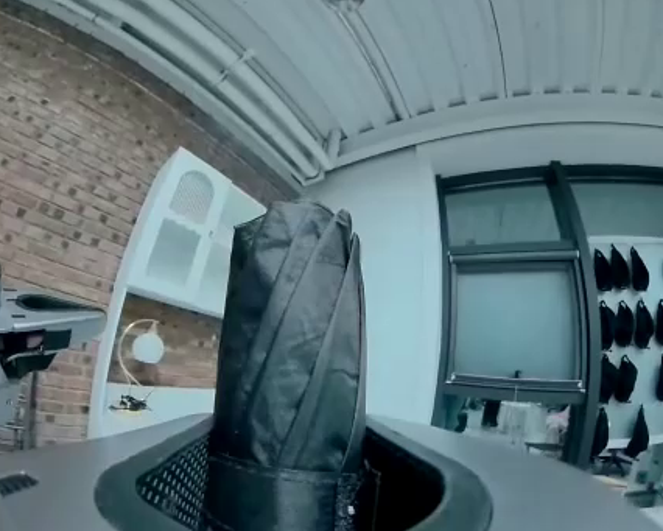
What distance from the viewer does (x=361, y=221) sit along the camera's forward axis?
5.587ft

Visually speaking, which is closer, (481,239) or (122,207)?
(122,207)

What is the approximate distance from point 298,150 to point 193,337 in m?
1.453

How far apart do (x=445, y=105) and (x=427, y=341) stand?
1636mm

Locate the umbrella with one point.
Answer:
[284,438]

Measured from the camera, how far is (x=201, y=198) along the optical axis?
0.960 metres

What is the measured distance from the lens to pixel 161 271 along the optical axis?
77.1 centimetres

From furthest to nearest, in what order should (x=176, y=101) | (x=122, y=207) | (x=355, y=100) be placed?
(x=355, y=100) > (x=176, y=101) > (x=122, y=207)

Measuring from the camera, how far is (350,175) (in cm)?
193.4

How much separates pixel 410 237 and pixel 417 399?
0.953m

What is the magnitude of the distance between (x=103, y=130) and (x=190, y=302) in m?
1.005

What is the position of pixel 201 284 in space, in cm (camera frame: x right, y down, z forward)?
(-57.9, 7.1, 94.8)

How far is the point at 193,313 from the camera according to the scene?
116.0cm

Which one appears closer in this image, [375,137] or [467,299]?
[467,299]

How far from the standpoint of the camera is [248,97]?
1299 millimetres

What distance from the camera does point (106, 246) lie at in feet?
2.586

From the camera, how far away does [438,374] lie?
3.916 ft

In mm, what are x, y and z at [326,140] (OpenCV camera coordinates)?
(-24, -1062, 1943)
